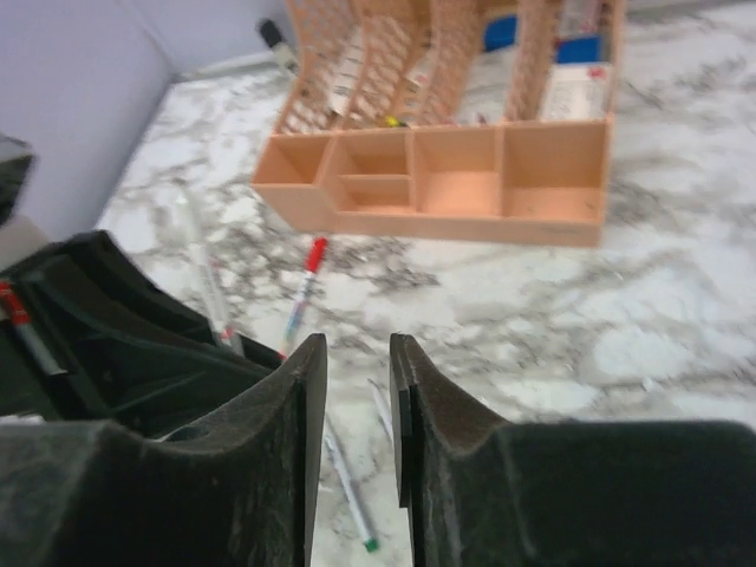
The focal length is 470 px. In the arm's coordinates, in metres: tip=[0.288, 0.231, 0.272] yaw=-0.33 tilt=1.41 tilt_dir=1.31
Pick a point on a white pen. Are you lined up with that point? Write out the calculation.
White pen: at (371, 542)
Going straight down, the gripper lands at: (494, 461)
Offset right in the picture ≈ -0.101 m
Offset up in the picture ≈ -0.055 m
Picture right, in the arm's axes = (cos(yaw), sin(yaw)) = (cos(-0.33), sin(-0.33)) = (0.946, -0.324)
Picture up, in the arm's axes = (-sin(yaw), cos(yaw)) = (0.324, 0.946)
Move = offset right · picture right + offset up · picture up = -0.101 · (0.946, -0.324) + (-0.055) · (0.324, 0.946) = (-0.113, -0.019) m
Target = tip + move = (0.288, 0.231) + (-0.113, -0.019) = (0.175, 0.212) m
Distance to move = √((-0.113)² + (-0.019)²) = 0.115 m
Lined up (within 0.02 m)? 0.115 ≥ 0.02, so no
